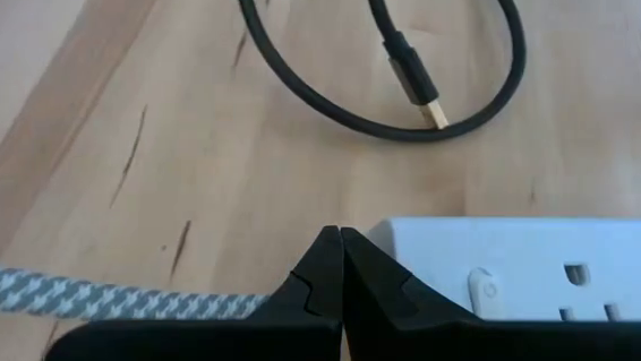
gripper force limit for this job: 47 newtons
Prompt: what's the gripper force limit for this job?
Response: the gripper force limit is 47 newtons.

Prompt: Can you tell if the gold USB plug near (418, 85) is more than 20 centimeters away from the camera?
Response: no

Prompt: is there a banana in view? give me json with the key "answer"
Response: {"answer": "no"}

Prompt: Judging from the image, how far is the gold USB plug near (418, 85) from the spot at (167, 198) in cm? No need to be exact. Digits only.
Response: 10

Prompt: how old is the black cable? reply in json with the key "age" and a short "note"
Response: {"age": null, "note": "can't tell the cable's age from a photo"}

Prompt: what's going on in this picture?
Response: a black gripper is over a wooden surface with a looped black cable with a gold-tipped plug, a white power strip and a grey and white patterned cord.

